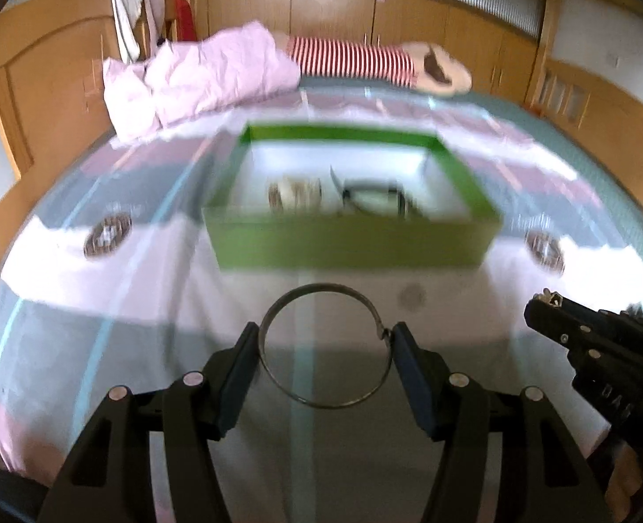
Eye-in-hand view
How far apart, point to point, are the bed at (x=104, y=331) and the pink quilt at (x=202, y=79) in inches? 23.5 inches
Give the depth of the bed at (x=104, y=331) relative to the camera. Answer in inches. 7.7 inches
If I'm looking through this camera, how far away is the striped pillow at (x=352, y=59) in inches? 33.3 inches
